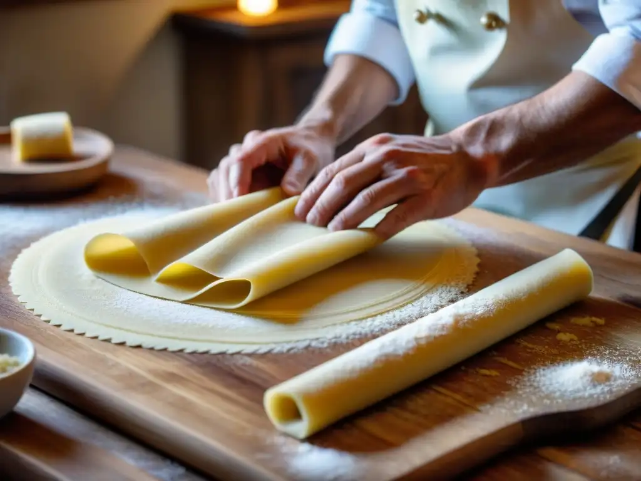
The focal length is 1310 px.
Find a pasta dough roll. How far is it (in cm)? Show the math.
Location: (427, 346)
Edges: (271, 421), (589, 267)
Size in pixels = √((589 - 271)² + (421 - 267)²) = 353 px
Real size ≈ 27.0 cm
Depth = focal length × real size / size in pixels = 1310 × 27.0 / 353 = 100.2 cm
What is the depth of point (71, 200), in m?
1.411
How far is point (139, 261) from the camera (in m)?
1.187
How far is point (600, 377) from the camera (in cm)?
100.7
